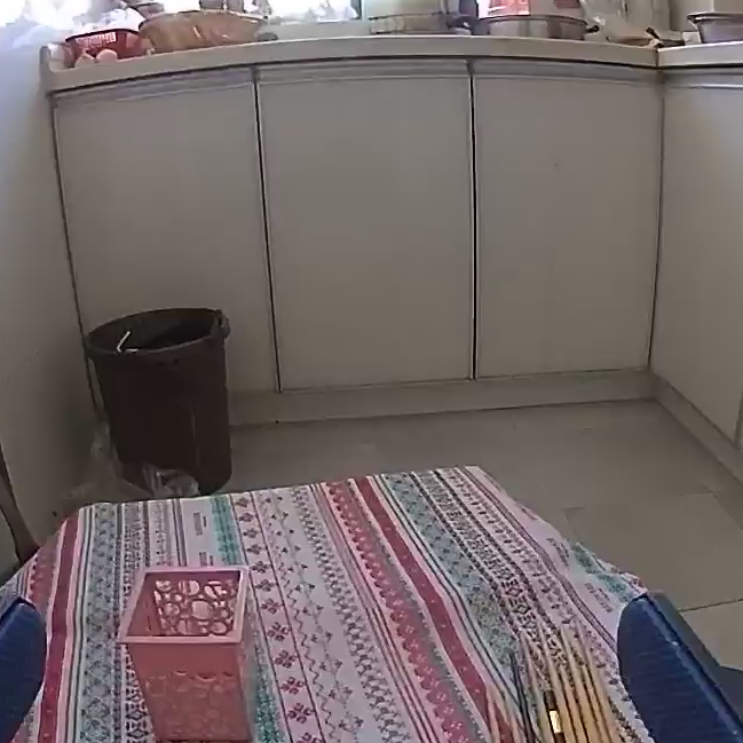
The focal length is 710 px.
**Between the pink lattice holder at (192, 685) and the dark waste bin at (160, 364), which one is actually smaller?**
The pink lattice holder.

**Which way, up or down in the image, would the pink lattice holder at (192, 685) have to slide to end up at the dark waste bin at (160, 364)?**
Up.

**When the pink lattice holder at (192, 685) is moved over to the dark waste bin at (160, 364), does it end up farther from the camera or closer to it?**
Farther.

